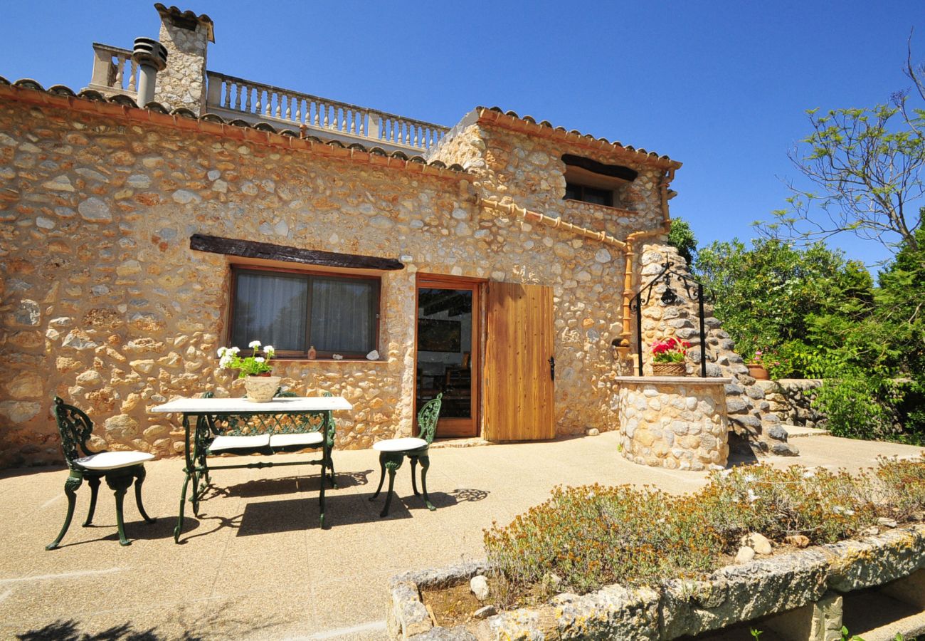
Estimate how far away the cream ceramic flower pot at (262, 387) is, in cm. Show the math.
Opposite edges: (244, 386), (280, 386)
Actual span ≈ 28.6 cm
Span in pixels = 280 - 244 = 36 px
Focal length ≈ 430 px
Depth = focal length * actual span / span in pixels = 430 * 28.6 / 36 = 341.6 cm
